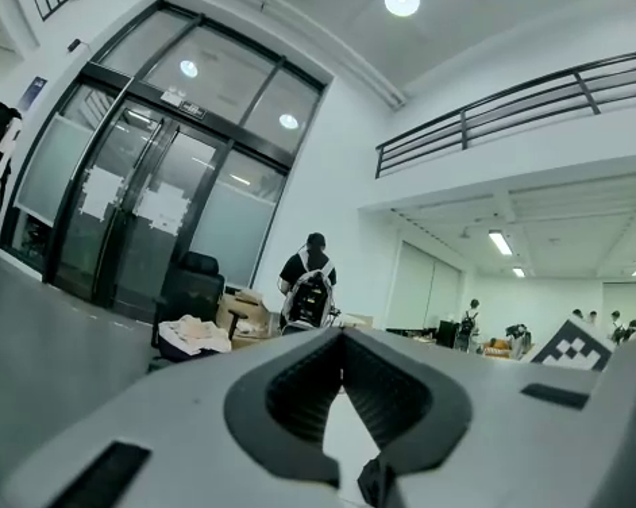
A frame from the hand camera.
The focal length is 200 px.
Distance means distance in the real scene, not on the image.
Work out how far the spot at pixel column 434, row 307 is from the spot at pixel column 222, row 156. Answer: roughly 17.8 feet
What's the distance between the spot at pixel column 488, row 349 and the spot at pixel column 216, row 323? Answer: roughly 20.6 feet
Straight-line distance, the spot at pixel column 471, row 208 to the spot at pixel column 435, row 239? Answer: roughly 6.5 feet
In this image, which is closer: the spot at pixel column 434, row 307 or the spot at pixel column 222, row 156? Answer: the spot at pixel column 222, row 156
